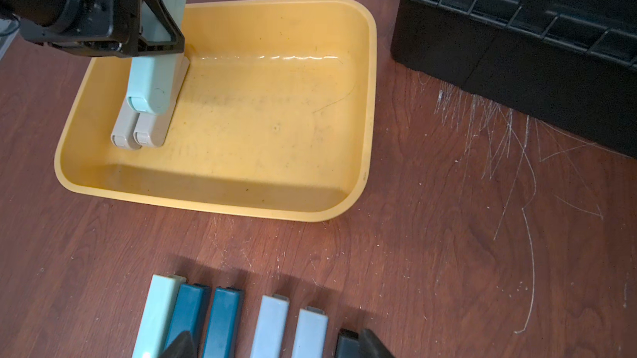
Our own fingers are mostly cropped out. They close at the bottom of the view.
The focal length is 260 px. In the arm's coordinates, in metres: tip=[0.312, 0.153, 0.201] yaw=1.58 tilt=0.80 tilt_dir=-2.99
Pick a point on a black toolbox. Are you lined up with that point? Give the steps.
Black toolbox: at (521, 51)
Spot straight below the gripper: (305, 315)
Error right in the image ≈ 0.205 m
Error up in the image ≈ 0.214 m
Image right, in the arm's axes = (cos(yaw), sin(yaw)) = (cos(1.58), sin(1.58)) = (-0.009, 1.000)
Image up, in the arm's axes = (-sin(yaw), cos(yaw)) = (-1.000, -0.009)
Move = error right × image right + error up × image up = 0.205 × (-0.009, 1.000) + 0.214 × (-1.000, -0.009) = (-0.216, 0.203) m
Goal = tip + move = (0.312, 0.153) + (-0.216, 0.203) = (0.096, 0.356) m
Distance to move = √((-0.216)² + 0.203²) = 0.296 m
Lined up (within 0.02 m)? 0.296 ≥ 0.02, so no
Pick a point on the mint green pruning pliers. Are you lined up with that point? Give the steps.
Mint green pruning pliers: at (152, 79)
Spot straight below the gripper: (305, 315)
Error right in the image ≈ -0.134 m
Error up in the image ≈ 0.196 m
Image right, in the arm's axes = (cos(yaw), sin(yaw)) = (cos(1.58), sin(1.58)) = (-0.009, 1.000)
Image up, in the arm's axes = (-sin(yaw), cos(yaw)) = (-1.000, -0.009)
Move = error right × image right + error up × image up = -0.134 × (-0.009, 1.000) + 0.196 × (-1.000, -0.009) = (-0.195, -0.136) m
Goal = tip + move = (0.312, 0.153) + (-0.195, -0.136) = (0.117, 0.017) m
Distance to move = √((-0.195)² + (-0.136)²) = 0.238 m
Lined up (within 0.02 m)? 0.238 ≥ 0.02, so no
